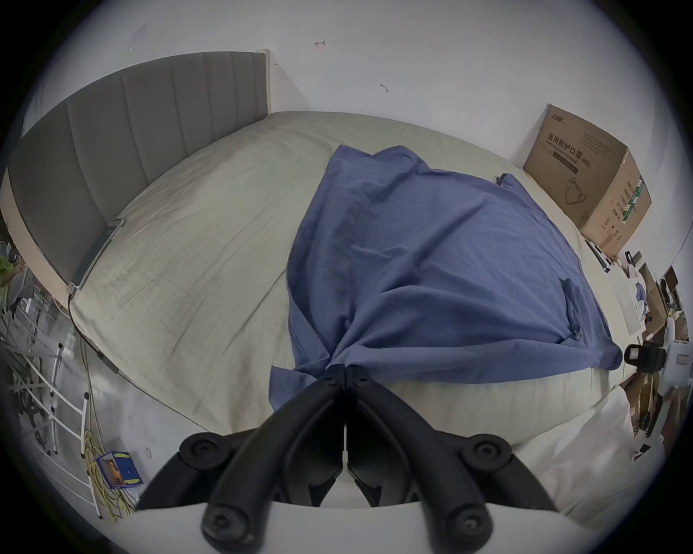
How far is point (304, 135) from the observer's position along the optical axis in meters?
0.494

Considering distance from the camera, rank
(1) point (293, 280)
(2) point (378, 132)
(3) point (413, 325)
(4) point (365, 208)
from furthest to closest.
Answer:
(2) point (378, 132) → (4) point (365, 208) → (1) point (293, 280) → (3) point (413, 325)

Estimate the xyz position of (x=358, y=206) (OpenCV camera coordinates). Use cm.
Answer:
(1.6, -9.5, 26.1)

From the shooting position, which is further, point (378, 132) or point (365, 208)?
point (378, 132)

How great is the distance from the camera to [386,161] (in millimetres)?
362

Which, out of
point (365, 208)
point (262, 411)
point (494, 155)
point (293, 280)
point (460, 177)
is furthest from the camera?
point (494, 155)

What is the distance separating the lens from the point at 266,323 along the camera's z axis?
0.548ft

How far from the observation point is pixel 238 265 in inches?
7.95

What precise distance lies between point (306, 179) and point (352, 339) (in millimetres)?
286

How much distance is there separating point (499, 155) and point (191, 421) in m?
1.488

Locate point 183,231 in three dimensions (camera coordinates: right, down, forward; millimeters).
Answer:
(-233, -66, 228)

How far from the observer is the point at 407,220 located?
0.879 ft

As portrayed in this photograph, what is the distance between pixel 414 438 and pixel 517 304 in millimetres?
232

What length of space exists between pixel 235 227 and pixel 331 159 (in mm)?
230

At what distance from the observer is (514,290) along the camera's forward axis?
214 millimetres

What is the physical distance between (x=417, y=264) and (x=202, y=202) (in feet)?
1.113

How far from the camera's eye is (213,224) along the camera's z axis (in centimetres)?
24.0

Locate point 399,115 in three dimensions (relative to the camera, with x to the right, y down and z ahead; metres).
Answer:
(0.267, -0.825, 0.811)

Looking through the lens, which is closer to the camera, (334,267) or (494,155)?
(334,267)

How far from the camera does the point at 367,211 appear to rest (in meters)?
0.263

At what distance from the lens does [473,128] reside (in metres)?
0.766

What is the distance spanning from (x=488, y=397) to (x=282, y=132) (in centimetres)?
75.5

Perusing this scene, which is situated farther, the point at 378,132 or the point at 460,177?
the point at 378,132
